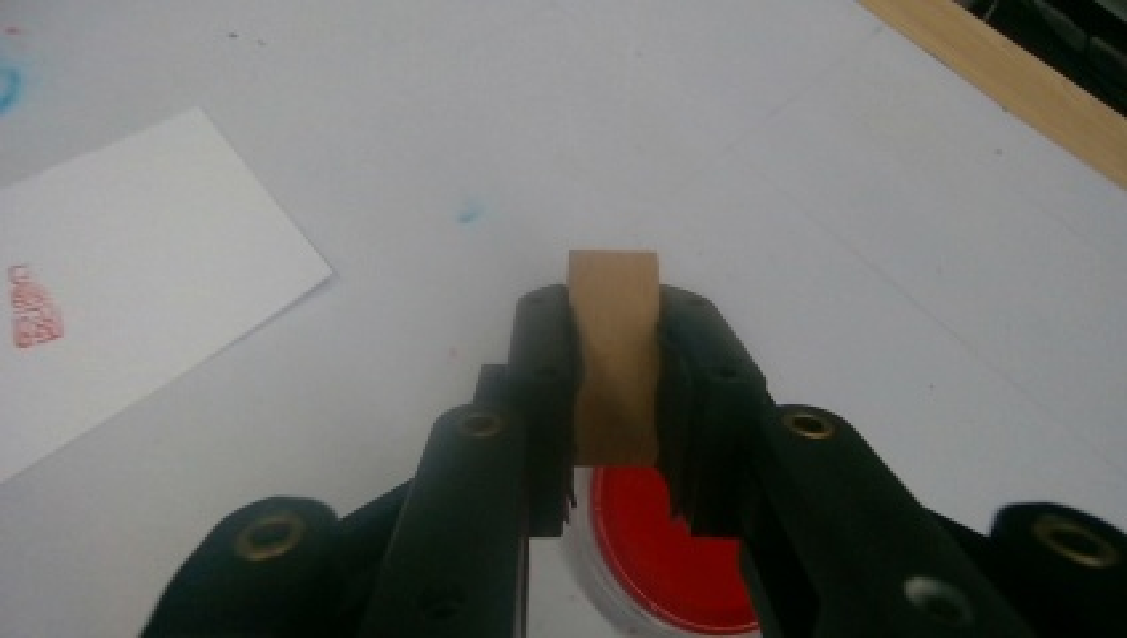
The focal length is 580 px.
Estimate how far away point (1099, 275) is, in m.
0.266
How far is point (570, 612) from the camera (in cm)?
17.6
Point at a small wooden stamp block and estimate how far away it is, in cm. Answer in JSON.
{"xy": [612, 354], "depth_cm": 10.6}
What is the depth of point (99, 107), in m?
0.229
